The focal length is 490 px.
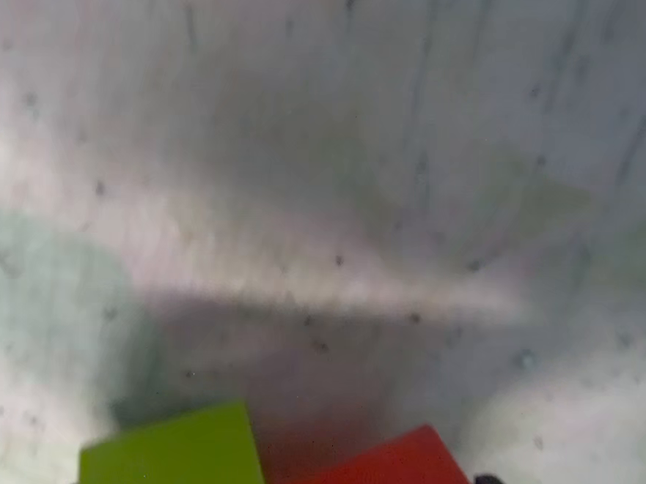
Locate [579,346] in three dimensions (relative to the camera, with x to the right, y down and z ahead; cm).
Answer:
(5.0, 1.9, 10.7)

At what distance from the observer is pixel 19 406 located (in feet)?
0.305

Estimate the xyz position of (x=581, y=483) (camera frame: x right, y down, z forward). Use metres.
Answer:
(0.066, 0.059, 0.141)

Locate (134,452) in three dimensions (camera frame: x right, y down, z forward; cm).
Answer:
(-3.4, 3.4, 8.5)

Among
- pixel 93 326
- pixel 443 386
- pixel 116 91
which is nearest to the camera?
pixel 116 91

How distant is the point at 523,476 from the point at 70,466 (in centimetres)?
11.0

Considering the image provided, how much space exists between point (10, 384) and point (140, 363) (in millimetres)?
25

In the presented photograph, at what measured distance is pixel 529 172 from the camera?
8.0cm

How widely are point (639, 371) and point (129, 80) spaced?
4.53 inches

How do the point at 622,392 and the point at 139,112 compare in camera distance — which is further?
the point at 622,392

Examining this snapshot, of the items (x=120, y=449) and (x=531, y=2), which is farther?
(x=120, y=449)

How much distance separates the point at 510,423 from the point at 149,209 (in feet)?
0.306

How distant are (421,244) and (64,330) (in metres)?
0.064

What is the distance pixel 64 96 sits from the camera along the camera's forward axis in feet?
0.199

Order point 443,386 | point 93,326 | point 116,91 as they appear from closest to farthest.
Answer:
point 116,91
point 93,326
point 443,386

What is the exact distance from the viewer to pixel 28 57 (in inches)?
2.24

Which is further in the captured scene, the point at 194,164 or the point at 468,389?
the point at 468,389

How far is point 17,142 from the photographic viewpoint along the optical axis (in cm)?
6.3

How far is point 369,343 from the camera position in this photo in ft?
0.318

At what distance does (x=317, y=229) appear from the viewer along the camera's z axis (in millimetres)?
80

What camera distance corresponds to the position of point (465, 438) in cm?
12.1

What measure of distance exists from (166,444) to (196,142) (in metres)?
0.052

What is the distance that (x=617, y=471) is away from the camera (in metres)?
0.140
